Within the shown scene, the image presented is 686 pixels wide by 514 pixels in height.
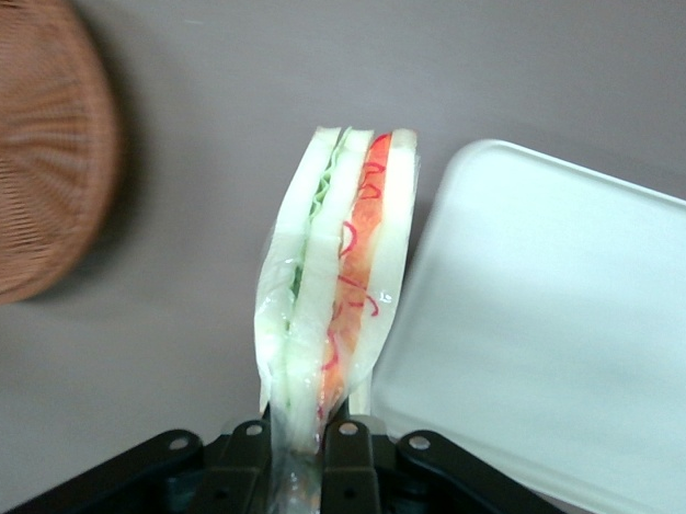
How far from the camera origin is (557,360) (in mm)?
349

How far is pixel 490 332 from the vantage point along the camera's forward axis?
0.353 metres

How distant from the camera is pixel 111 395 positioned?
16.90 inches

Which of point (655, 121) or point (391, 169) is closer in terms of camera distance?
point (391, 169)

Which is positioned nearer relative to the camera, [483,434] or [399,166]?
[399,166]

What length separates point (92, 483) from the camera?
94 millimetres

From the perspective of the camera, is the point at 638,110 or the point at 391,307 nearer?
the point at 391,307

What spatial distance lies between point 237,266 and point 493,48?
0.274 metres

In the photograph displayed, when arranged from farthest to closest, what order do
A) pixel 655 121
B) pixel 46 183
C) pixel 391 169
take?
pixel 46 183 → pixel 655 121 → pixel 391 169

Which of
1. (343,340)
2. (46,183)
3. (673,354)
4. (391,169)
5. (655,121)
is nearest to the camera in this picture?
(343,340)

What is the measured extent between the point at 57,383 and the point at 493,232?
1.484 feet

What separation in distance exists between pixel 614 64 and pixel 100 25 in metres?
0.412

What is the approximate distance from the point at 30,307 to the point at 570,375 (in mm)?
511

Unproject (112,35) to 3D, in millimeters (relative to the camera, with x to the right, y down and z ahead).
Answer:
(-197, -189, 363)

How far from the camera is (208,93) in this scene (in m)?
0.359

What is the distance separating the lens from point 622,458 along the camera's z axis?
1.163 ft

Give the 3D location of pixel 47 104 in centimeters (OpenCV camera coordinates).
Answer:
(-25.5, -13.2, 36.8)

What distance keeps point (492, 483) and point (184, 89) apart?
0.370 meters

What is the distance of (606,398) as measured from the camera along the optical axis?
348mm

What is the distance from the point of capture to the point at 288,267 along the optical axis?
0.453ft

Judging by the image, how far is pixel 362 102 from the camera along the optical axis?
341mm

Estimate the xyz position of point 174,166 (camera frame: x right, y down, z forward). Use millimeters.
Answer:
(-148, -80, 374)

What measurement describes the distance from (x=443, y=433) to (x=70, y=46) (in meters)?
0.427
